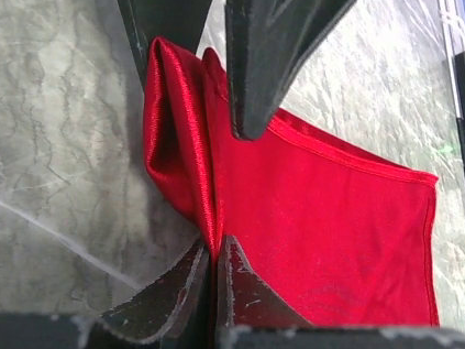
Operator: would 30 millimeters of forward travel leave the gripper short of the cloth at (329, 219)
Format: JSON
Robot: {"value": true}
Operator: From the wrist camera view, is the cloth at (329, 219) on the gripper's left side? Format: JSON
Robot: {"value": false}
